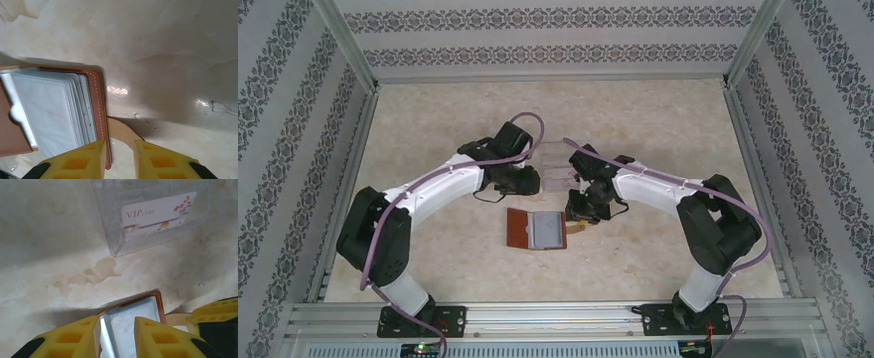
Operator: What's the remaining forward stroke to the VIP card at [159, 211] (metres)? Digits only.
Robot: 0.089
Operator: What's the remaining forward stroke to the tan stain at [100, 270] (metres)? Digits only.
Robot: 0.087
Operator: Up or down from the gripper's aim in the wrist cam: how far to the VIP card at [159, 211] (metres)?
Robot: up by 0.060
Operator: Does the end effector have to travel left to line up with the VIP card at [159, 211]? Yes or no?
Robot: no
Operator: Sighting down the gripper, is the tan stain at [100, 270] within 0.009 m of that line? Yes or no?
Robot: no
